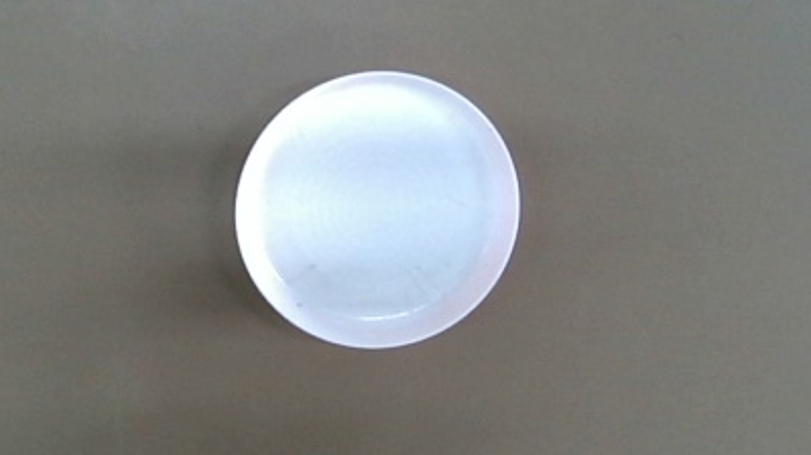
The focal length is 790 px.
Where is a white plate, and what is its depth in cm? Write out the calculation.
Position in the image: (379, 198)
Edges: (236, 209), (519, 209)
Apparent span = 519 - 236 = 283 px
Physical span ≈ 18.5 cm
Depth = focal length · physical span / apparent span = 790 · 18.5 / 283 = 51.6 cm
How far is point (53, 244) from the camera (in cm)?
52.9
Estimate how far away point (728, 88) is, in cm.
52.2
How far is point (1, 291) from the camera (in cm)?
53.5
